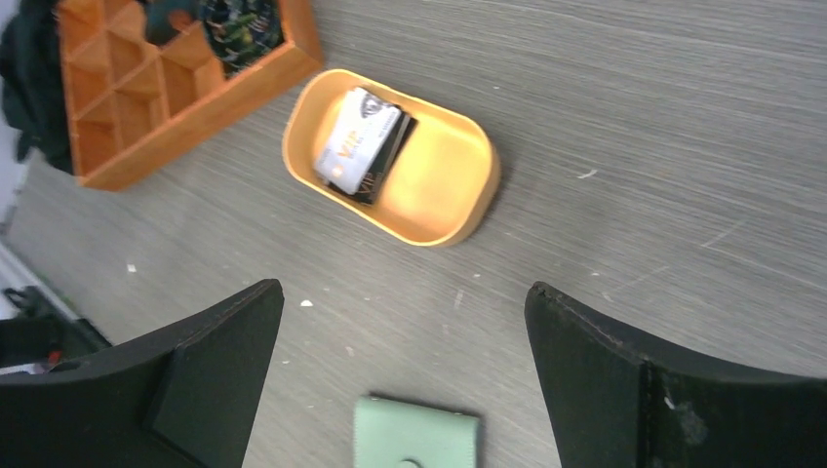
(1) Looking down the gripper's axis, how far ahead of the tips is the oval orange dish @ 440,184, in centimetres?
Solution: 18 centimetres
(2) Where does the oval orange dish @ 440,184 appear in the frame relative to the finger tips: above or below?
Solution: above
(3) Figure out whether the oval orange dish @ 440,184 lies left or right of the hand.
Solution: right
